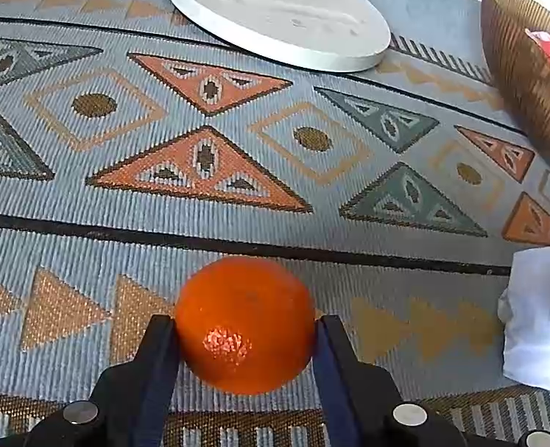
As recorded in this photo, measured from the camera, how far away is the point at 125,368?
91 mm

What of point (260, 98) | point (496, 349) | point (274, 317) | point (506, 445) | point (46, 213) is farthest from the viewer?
point (260, 98)

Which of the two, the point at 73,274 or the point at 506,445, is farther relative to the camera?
the point at 73,274

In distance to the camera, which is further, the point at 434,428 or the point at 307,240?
the point at 307,240

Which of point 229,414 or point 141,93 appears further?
point 141,93

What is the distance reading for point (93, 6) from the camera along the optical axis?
0.220m

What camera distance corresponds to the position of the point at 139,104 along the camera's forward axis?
0.600ft

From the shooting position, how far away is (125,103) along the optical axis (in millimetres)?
181

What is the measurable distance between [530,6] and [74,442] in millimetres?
477

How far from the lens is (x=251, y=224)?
0.542ft

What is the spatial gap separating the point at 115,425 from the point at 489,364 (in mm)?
149

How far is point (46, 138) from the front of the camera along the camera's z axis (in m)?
0.155

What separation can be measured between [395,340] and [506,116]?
0.805 ft

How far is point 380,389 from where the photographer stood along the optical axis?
8.9 centimetres

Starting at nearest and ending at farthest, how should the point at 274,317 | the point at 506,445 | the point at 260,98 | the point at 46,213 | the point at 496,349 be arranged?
the point at 506,445
the point at 274,317
the point at 46,213
the point at 496,349
the point at 260,98

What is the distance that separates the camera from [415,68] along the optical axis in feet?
0.991

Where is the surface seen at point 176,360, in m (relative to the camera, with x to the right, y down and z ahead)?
(-0.025, 0.035, 0.109)

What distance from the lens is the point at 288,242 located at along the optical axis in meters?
0.167

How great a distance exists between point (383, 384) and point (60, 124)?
0.149 meters

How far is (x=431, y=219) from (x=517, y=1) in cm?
29.8

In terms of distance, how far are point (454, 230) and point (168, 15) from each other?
0.193 meters

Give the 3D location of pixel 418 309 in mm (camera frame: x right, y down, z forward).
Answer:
(56, 33, 168)

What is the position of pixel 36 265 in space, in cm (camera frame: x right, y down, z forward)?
(-7.3, 1.3, 12.6)
